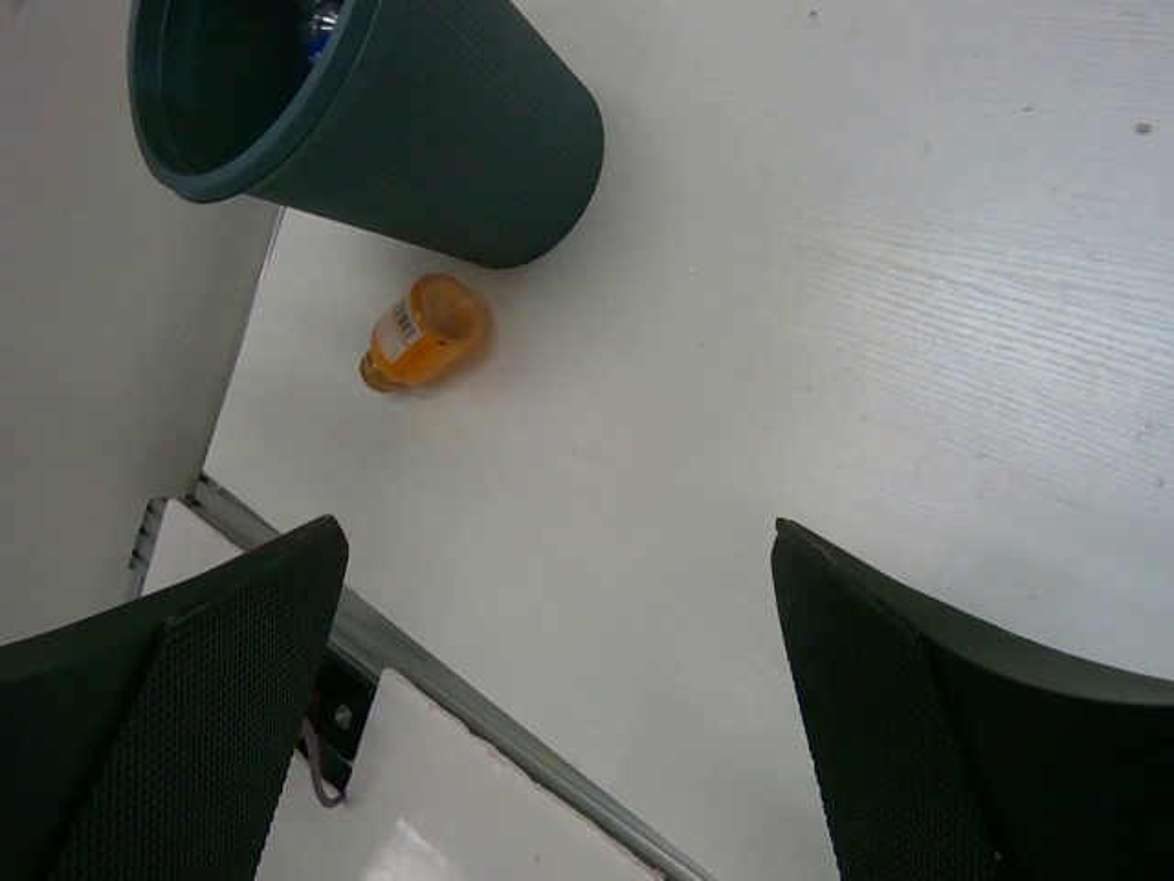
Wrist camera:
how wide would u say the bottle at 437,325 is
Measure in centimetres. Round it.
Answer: 6 cm
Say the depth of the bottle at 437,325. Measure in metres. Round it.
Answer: 0.54 m
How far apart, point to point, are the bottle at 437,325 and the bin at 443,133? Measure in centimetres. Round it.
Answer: 16 cm
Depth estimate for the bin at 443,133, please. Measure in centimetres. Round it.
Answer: 41 cm
